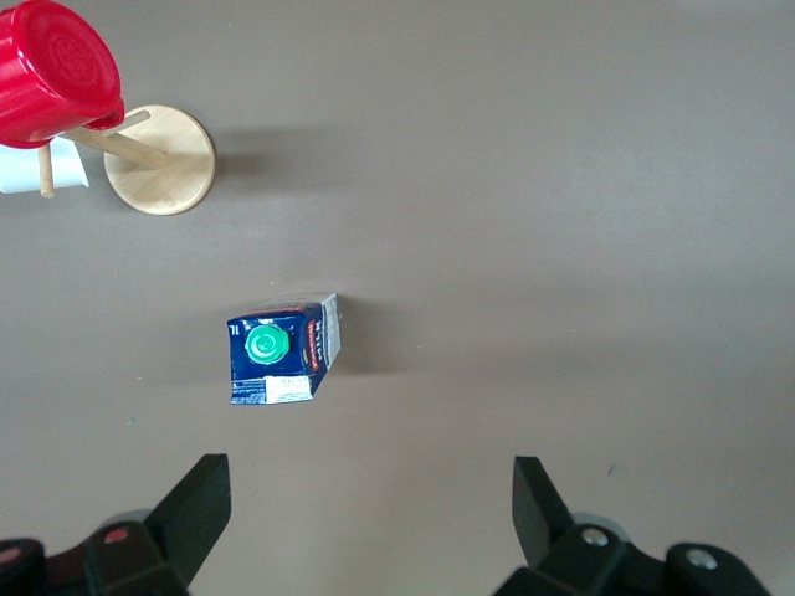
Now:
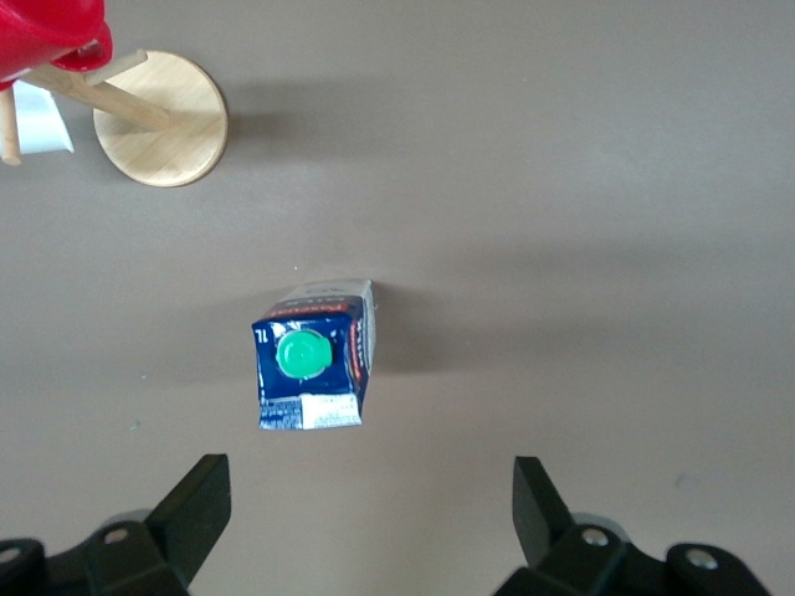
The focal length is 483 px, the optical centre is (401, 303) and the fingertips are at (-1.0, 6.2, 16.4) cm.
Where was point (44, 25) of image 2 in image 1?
[78, 103]
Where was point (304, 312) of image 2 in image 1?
[270, 312]
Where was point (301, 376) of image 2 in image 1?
[265, 362]
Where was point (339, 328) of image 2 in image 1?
[296, 324]
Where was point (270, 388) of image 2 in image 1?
[240, 371]
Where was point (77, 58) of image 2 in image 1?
[99, 121]
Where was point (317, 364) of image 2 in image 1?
[278, 352]
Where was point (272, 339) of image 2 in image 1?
[243, 332]
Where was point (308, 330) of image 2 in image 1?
[272, 325]
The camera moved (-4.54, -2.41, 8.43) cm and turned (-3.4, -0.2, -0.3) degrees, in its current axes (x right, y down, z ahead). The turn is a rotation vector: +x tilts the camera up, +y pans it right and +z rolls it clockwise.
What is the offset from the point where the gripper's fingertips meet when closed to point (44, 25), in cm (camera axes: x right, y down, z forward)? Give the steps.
Match in image 1: (78, 103)
Lens distortion: small
Without the rotation = (78, 103) rotated by (3.4, 0.2, 0.3) degrees = (73, 67)
Disparity in y = 67 - 25 = 42 px
Pixels from centre = 67 - 303 = -236 px
Depth = (focal length * move down - pixels from centre * move ahead) / disparity = (483 * (-2.41) - (-236) * 8.43) / 42 = (-1164.03 - (-1989.48)) / 42 = 825.45 / 42 = 19.7 cm
Right of the camera ≈ -14.7 cm
Down from the camera ≈ -11.4 cm
From the fingertips = (right, down, depth) - fingertips = (-14.7, -11.4, 19.7) - (-1.0, 6.2, 16.4) = (-13.7, -17.6, 3.3) cm
Between the fingers? no
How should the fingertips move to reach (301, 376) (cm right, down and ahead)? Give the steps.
Match in image 1: (265, 362)
Lens distortion: small
Without the rotation = (265, 362) rotated by (3.4, 0.2, 0.3) degrees = (267, 332)
Disparity in y = 332 - 376 = -44 px
Pixels from centre = 332 - 303 = 29 px
Depth = (focal length * move down - pixels from centre * move ahead) / disparity = (483 * (-2.41) - 29 * 8.43) / (-44) = (-1164.03 - 244.47) / (-44) = -1408.5 / (-44) = 32.0 cm
Right of the camera = (x - centre x) * depth / focal length = (301 - 401) * 32.0 / 483 = -6.6 cm
Down from the camera = (y - centre y) * depth / focal length = (376 - 303) * 32.0 / 483 = 4.8 cm
From the fingertips = (right, down, depth) - fingertips = (-6.6, 4.8, 32.0) - (-1.0, 6.2, 16.4) = (-5.6, -1.4, 15.6) cm
Between the fingers? no
